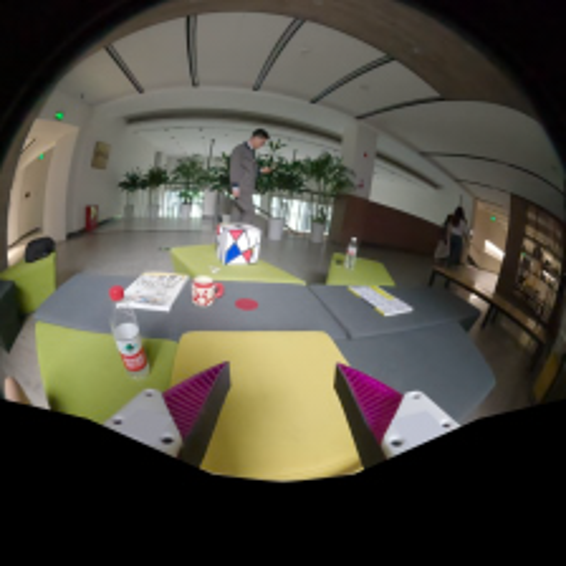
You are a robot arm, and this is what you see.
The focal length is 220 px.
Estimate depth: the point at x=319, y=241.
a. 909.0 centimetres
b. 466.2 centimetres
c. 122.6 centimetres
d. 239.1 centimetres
b.
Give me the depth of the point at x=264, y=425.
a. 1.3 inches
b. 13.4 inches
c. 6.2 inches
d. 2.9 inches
b.
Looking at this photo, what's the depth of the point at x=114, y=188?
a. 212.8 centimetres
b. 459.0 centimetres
b.
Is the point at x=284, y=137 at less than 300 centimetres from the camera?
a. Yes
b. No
b.
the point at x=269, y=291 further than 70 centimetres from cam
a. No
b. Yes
b.
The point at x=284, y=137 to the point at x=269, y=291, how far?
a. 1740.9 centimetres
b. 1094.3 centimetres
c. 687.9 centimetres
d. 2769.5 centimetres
c.
